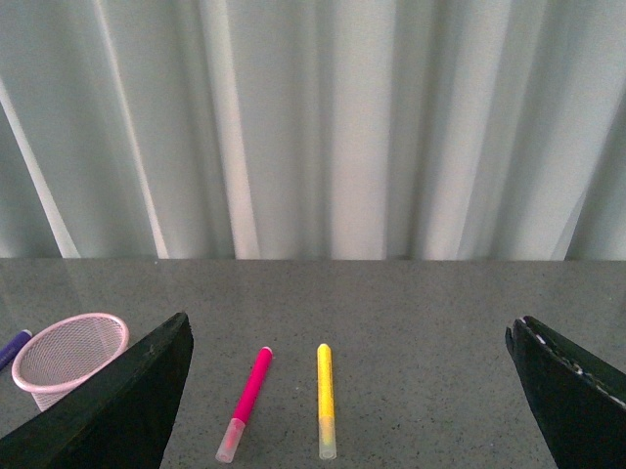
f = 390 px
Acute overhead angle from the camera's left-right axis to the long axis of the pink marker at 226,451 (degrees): 79°
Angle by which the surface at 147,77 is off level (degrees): 88°
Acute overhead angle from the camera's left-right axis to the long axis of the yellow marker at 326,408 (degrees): 90°
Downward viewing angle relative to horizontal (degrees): 28°
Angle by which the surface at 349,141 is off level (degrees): 87°
